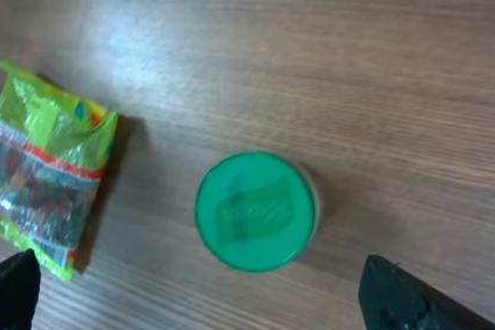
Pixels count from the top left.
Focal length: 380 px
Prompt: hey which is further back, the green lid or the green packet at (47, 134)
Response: The green packet, by depth.

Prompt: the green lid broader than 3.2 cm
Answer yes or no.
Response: Yes

